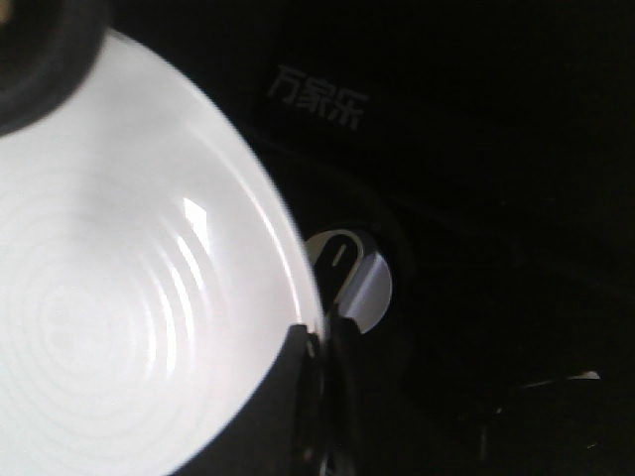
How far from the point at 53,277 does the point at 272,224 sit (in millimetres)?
66

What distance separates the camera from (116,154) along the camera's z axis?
0.419 feet

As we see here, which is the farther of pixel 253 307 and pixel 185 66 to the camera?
pixel 185 66

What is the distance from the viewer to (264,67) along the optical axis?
8.65 inches

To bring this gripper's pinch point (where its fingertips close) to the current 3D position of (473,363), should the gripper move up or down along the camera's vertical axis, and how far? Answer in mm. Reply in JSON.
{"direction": "down", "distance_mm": 20}

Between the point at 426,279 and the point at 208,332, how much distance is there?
0.310ft

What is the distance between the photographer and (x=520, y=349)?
0.18m

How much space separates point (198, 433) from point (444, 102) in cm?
14.7

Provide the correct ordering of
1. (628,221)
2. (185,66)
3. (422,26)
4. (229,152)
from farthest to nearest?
(185,66) > (422,26) > (628,221) > (229,152)

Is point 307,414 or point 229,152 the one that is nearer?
point 307,414

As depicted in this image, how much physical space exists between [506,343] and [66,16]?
17.1cm

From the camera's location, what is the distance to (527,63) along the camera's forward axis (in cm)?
18.6

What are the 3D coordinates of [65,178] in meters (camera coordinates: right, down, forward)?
(-0.066, -0.013, 0.131)

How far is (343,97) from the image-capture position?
20.6 cm

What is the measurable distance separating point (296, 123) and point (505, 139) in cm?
8.5

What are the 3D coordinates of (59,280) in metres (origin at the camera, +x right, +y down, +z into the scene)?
(-0.071, 0.015, 0.138)

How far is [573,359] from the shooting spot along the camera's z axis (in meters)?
0.18

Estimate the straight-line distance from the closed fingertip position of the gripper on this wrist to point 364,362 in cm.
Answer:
2.6

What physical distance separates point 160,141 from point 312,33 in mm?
115

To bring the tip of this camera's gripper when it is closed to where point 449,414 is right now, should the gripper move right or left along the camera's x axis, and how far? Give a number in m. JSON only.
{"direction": "right", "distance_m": 0.049}

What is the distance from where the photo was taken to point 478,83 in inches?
7.49

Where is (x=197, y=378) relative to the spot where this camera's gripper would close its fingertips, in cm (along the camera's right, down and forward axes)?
(-3.5, 1.0, 1.9)

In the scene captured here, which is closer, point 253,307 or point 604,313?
point 253,307

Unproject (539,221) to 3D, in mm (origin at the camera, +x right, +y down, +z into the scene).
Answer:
(83, -2, 182)

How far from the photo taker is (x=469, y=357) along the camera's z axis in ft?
0.61

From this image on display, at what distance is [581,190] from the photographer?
17.8 centimetres

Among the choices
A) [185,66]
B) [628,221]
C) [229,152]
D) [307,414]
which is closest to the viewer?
[307,414]
